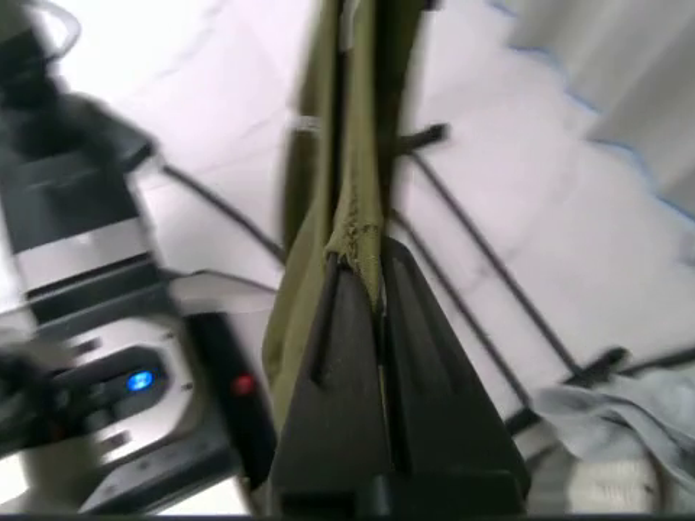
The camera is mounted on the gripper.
- What's the distance from my viewpoint to the point at (262, 417)? [cm] Tell me briefly.
- Roughly 74.0 cm.
- How far away from the viewer does the point at (76, 277) sit? [cm] Tell me briefly.
- Somewhere near 54.3 cm.
- Can you tell how far the point at (138, 282) is from the camera? [cm] Tell me briefly.
- I'd say 56.2 cm.
- Looking at this photo, is the point at (429, 110) farther from the camera than the point at (472, 298)?
- yes
- Depth reading at the point at (448, 295)? [cm] Tell me briefly.
- The camera is 111.0 cm from the point at (448, 295).
- Quick one: depth of the point at (283, 52)? [cm] Tell me briefly.
- Approximately 140.7 cm.
- I'm wondering how far the point at (283, 52) is from the point at (76, 277). [cm] Tell me briefly.
- 108.8 cm or so.
